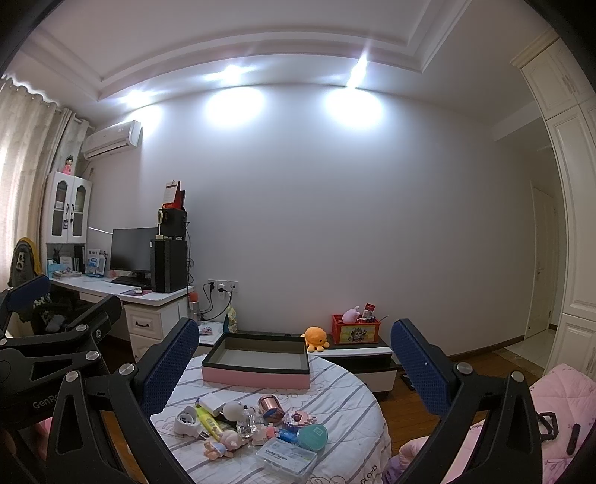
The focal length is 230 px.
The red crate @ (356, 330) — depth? Somewhere near 1.491 meters.
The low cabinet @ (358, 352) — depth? Somewhere near 1.354 meters.
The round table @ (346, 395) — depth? Somewhere near 0.475 meters.
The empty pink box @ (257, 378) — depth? Somewhere near 0.508 meters.
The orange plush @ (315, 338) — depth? Somewhere near 1.411 meters.
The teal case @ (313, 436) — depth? Somewhere near 0.302 meters.
